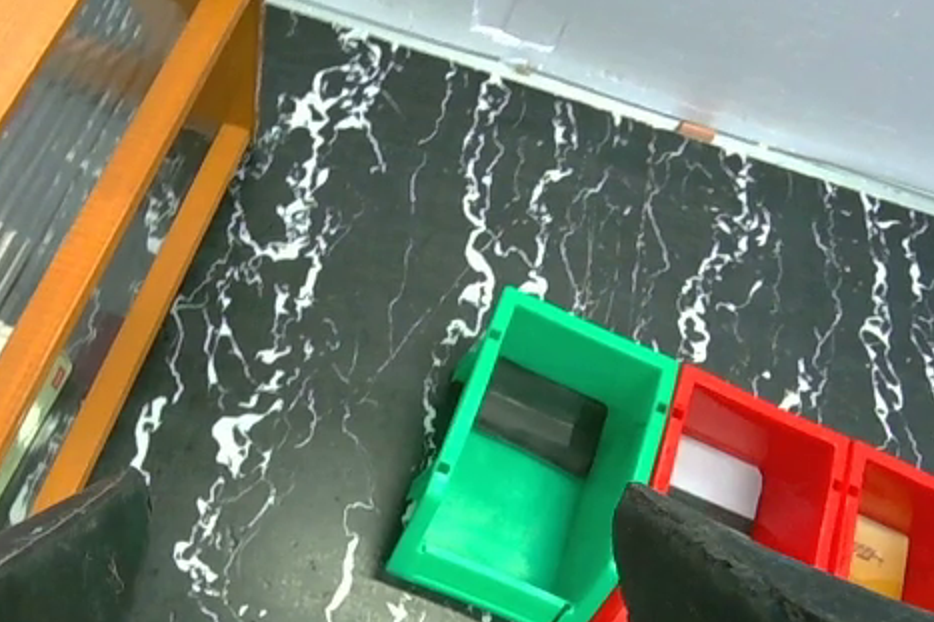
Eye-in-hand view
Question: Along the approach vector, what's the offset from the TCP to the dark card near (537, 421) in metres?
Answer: ~0.249 meters

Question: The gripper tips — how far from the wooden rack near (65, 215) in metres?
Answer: ~0.275 meters

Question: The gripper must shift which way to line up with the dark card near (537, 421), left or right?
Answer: Right

